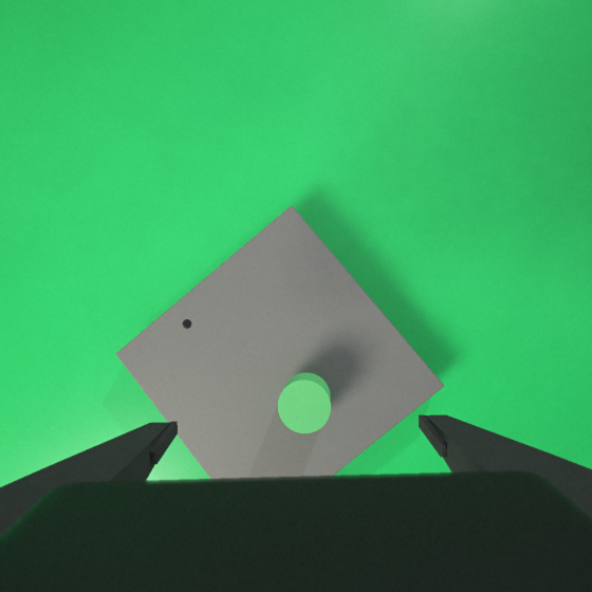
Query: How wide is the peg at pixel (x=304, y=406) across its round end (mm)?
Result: around 23 millimetres
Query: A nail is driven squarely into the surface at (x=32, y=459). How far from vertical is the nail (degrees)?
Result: around 0°
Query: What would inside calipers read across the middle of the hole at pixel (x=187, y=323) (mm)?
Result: around 5 millimetres
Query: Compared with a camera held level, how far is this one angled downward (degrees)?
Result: around 85°
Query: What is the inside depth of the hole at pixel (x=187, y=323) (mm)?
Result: around 4 millimetres
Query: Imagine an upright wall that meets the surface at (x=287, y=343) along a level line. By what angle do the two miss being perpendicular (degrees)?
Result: around 0°
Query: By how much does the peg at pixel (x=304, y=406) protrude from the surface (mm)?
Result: around 20 millimetres
